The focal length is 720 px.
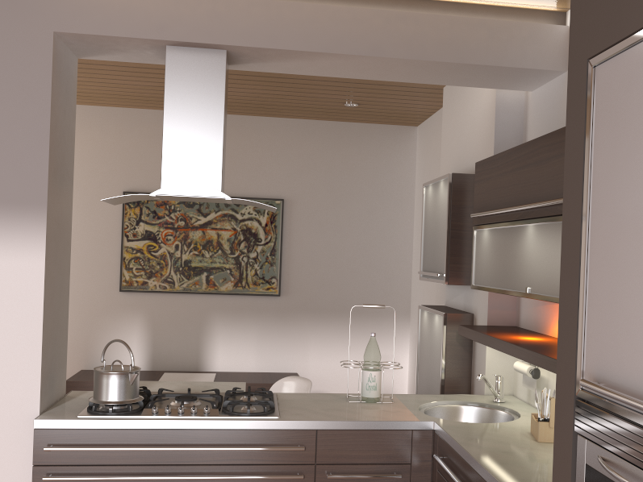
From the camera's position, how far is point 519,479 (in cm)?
219

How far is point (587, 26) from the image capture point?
1611 millimetres

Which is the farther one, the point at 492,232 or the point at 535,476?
the point at 492,232

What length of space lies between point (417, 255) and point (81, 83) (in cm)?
283

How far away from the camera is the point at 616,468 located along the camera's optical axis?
1392 millimetres

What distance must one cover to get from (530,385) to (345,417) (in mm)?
899

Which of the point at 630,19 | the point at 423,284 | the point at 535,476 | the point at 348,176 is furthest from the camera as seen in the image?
the point at 348,176

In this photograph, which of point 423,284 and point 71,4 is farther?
point 423,284

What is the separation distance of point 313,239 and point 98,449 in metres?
3.35

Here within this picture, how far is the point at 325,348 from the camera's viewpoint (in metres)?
5.94

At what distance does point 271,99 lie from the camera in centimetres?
525

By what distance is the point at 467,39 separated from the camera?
3072 mm

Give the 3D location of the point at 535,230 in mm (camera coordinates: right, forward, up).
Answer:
(789, 2606, 37)

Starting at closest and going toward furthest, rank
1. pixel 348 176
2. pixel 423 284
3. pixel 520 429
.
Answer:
1. pixel 520 429
2. pixel 423 284
3. pixel 348 176

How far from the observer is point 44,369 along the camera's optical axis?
2938mm

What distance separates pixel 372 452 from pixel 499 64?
1.74 metres

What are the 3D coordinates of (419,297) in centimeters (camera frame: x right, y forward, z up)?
(79, 570, -45)

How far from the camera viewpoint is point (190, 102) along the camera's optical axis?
9.95 ft

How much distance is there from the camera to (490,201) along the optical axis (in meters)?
3.11

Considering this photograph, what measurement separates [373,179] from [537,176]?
135 inches

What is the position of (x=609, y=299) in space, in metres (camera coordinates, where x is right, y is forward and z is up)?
(0.60, 1.47, -0.12)

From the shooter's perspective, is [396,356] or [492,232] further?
[396,356]

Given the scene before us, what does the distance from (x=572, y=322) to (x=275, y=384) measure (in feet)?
9.68
